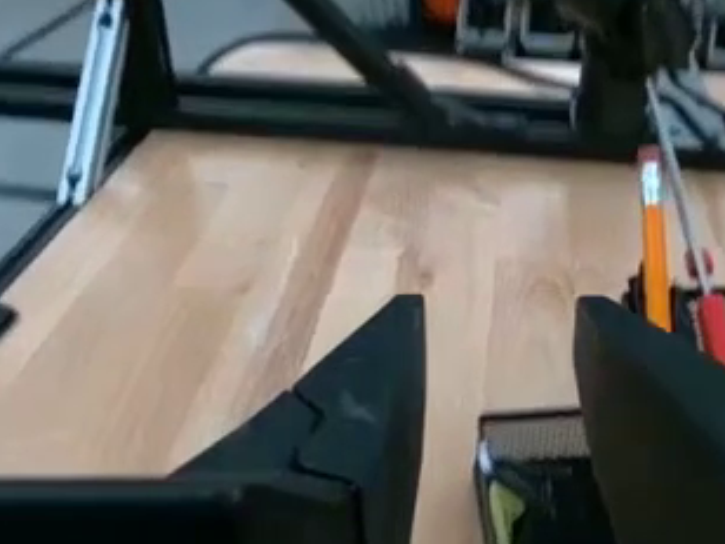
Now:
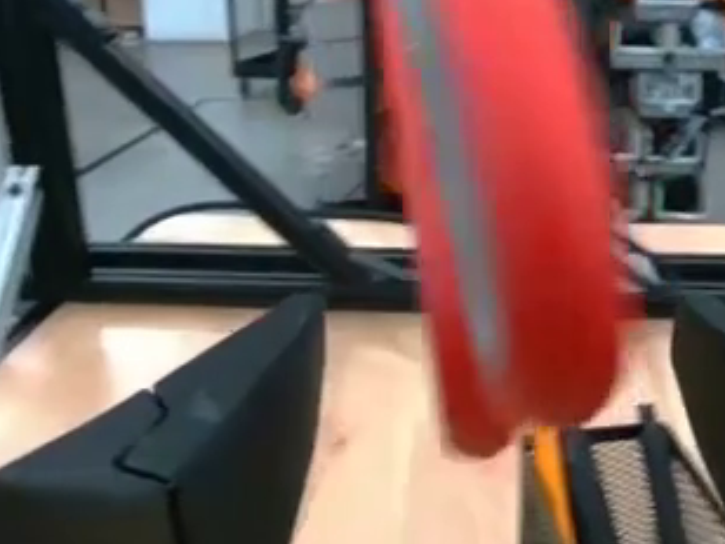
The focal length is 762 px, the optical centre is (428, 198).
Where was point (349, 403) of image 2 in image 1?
[432, 240]
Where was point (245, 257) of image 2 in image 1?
[325, 93]
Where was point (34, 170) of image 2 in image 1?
out of view
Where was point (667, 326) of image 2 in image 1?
out of view
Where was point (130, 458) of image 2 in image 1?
on the gripper
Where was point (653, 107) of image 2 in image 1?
out of view
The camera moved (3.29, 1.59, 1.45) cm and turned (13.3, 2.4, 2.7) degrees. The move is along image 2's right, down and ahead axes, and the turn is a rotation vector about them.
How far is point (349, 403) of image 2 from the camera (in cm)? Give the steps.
Same point in image 1: (432, 240)
Lens distortion: small
Corrected for the turn = (432, 240) rotated by (-13.3, -2.4, -2.7) degrees = (406, 424)
Parallax in x = 406 - 349 = 57 px
Pixels from centre = 406 - 428 = -22 px
Depth = (focal length · move right - pixels from centre · move ahead) / parallax = (762 · 3.29 - (-22) · 1.45) / 57 = (2506.98 - (-31.9)) / 57 = 2538.88 / 57 = 44.5 cm
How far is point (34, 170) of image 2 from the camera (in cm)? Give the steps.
Same point in image 1: out of view, so can't triangulate
Depth by eye ≈ 53.1 cm
